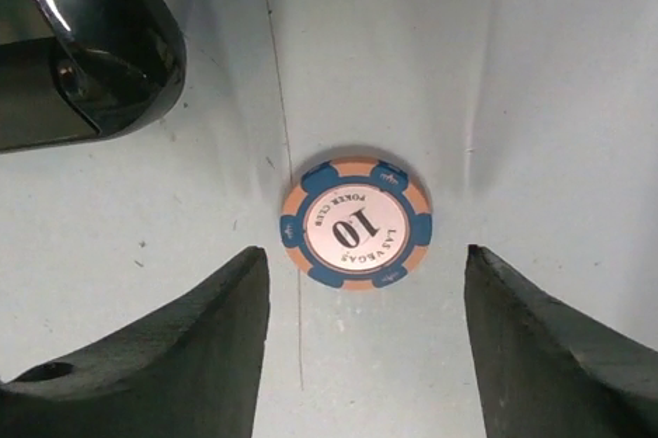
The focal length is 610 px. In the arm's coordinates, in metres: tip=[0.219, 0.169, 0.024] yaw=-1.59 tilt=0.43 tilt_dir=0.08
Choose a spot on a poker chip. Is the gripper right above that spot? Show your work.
Poker chip: at (357, 219)
Spot straight below the gripper: (368, 232)
Gap right in the image ≈ -0.003 m
Gap up in the image ≈ 0.004 m
Image right, in the arm's axes = (cos(yaw), sin(yaw)) = (cos(-1.59), sin(-1.59)) = (-0.019, -1.000)
Image up, in the arm's axes = (-sin(yaw), cos(yaw)) = (1.000, -0.019)
Move = gap right × image right + gap up × image up = -0.003 × (-0.019, -1.000) + 0.004 × (1.000, -0.019) = (0.004, 0.003) m
New position = tip + move = (0.219, 0.169) + (0.004, 0.003) = (0.223, 0.172) m
Length of the move = √(0.004² + 0.003²) = 0.005 m
Lined up (within 0.02 m)? 0.005 < 0.02, so yes
